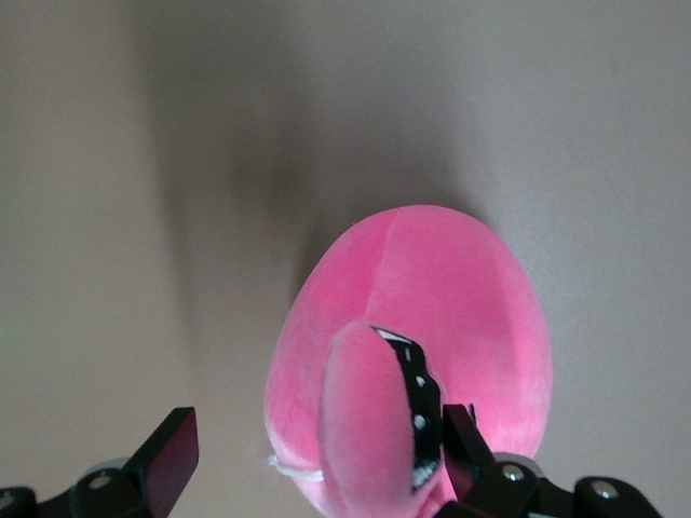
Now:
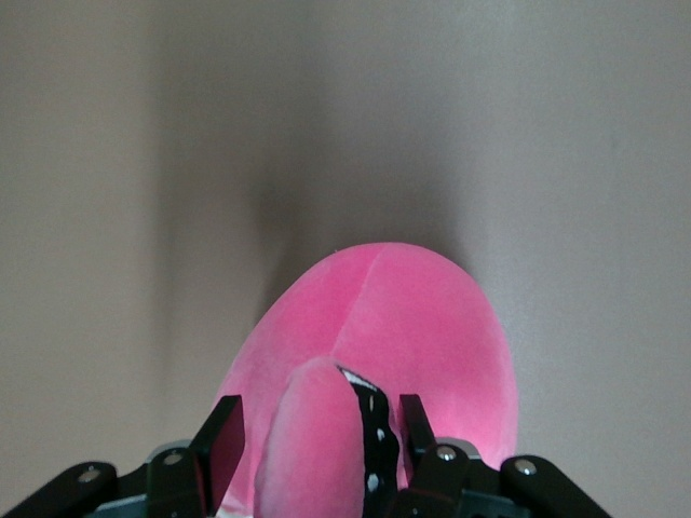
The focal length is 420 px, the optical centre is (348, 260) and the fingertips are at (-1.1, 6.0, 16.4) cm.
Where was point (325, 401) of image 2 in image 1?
[366, 358]
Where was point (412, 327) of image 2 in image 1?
[437, 282]
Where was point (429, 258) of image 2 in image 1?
[443, 215]
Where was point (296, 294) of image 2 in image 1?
[323, 270]
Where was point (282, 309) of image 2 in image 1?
[313, 286]
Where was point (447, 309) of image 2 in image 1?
[467, 260]
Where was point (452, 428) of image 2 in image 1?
[488, 368]
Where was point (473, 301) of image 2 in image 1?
[492, 249]
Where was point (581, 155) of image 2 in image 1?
[581, 85]
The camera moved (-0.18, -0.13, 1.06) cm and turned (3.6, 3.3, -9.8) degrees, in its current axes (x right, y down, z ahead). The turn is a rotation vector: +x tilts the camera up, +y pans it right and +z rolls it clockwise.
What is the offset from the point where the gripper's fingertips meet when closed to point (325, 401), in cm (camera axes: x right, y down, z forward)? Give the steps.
Match in image 1: (366, 358)
Lens distortion: small
With the camera's turn undone = (366, 358) rotated by (-3.6, -3.3, 9.8) degrees = (322, 386)
Parallax in y = 386 - 401 = -15 px
Pixels from centre = 386 - 260 = 126 px
Depth = (focal length * move down - pixels from centre * move ahead) / parallax = (420 * (-0.13) - 126 * 1.06) / (-15) = (-54.6 - 133.56) / (-15) = -188.16 / (-15) = 12.5 cm
Right of the camera = (x - centre x) * depth / focal length = (325 - 348) * 12.5 / 420 = -0.7 cm
Down from the camera = (y - centre y) * depth / focal length = (401 - 260) * 12.5 / 420 = 4.2 cm
Offset = (right, down, depth) - fingertips = (-0.7, 4.2, 12.5) - (-1.1, 6.0, 16.4) = (0.4, -1.8, -3.9) cm
Between the fingers? no
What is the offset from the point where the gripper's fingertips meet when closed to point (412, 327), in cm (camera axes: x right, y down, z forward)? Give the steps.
Match in image 1: (437, 282)
Lens distortion: small
With the camera's turn undone = (437, 282) rotated by (-3.6, -3.3, 9.8) degrees = (405, 321)
Parallax in x = 405 - 412 = -7 px, too small to triangulate
Depth ~ 17.5 cm
Right of the camera = (x - centre x) * depth / focal length = (412 - 348) * 17.5 / 420 = 2.7 cm
Down from the camera = (y - centre y) * depth / focal length = (327 - 260) * 17.5 / 420 = 2.8 cm
Offset = (right, down, depth) - fingertips = (2.7, 2.8, 17.5) - (-1.1, 6.0, 16.4) = (3.8, -3.2, 1.1) cm
Between the fingers? no
